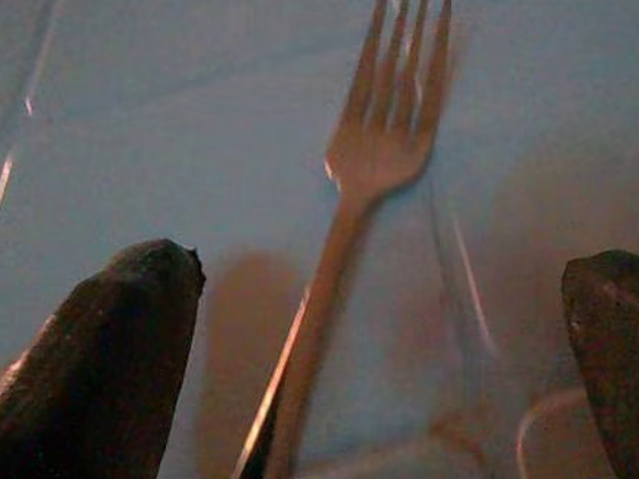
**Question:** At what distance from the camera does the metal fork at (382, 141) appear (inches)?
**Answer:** 5.0 in

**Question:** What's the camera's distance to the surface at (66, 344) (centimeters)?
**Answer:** 6.7 cm

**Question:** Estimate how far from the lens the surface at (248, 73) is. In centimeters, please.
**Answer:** 14.9 cm

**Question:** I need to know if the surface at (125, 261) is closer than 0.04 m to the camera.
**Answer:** no

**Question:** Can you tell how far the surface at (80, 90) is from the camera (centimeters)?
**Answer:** 15.7 cm

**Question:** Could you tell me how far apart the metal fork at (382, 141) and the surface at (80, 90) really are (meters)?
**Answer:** 0.084 m

